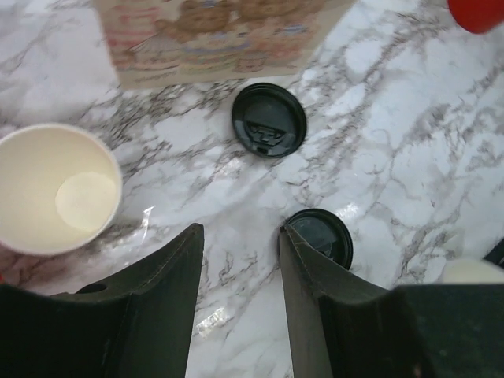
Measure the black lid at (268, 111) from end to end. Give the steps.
Actual span: about 8.7 cm
Opposite edges: (268, 83), (268, 157)
Span in pixels = 157 - 83 = 74 px
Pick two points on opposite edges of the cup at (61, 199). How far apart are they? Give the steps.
Actual span: about 8.8 cm
Opposite edges: (61, 124), (61, 253)
Span in pixels = 253 - 124 = 129 px
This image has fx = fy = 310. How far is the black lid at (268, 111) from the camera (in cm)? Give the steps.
Depth = focal length * actual span / span in pixels = 310 * 8.7 / 74 = 36.4 cm
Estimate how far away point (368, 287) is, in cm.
7.5
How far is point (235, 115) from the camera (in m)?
0.35
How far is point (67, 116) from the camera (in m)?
0.31
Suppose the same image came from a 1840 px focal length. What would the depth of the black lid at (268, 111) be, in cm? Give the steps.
Depth = focal length * actual span / span in pixels = 1840 * 8.7 / 74 = 216.3 cm
